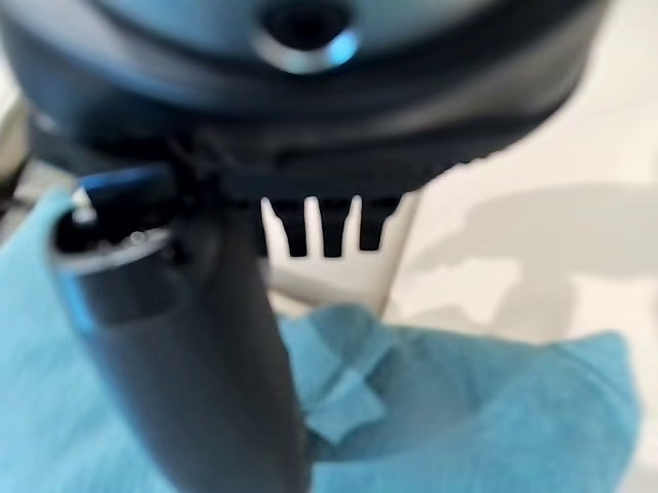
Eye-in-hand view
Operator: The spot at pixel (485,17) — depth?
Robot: 4.4 cm
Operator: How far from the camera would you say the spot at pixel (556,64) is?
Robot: 5.1 cm
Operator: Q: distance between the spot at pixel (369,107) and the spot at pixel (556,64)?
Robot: 3.2 cm
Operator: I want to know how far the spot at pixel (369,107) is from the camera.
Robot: 5.1 cm
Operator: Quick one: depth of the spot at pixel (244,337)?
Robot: 6.9 cm
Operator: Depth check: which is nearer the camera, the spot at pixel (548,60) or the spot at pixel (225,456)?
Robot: the spot at pixel (548,60)
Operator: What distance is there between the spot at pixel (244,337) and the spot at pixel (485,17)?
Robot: 7.0 cm
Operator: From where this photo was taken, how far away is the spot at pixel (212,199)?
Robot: 6.0 cm
